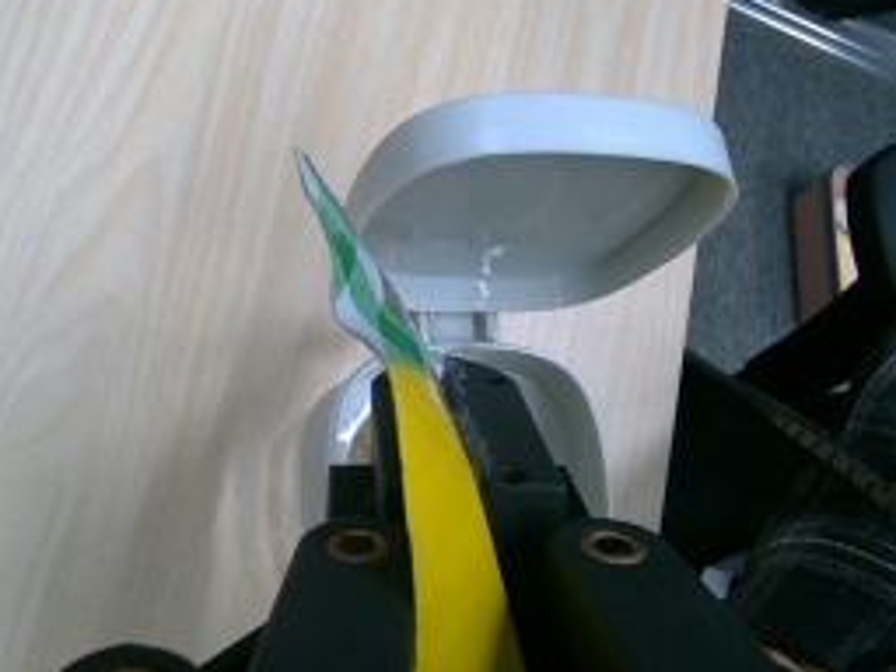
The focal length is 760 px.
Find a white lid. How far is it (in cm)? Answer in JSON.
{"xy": [526, 197], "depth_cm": 15.8}
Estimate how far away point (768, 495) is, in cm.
36.5
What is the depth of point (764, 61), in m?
1.24
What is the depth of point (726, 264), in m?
1.14
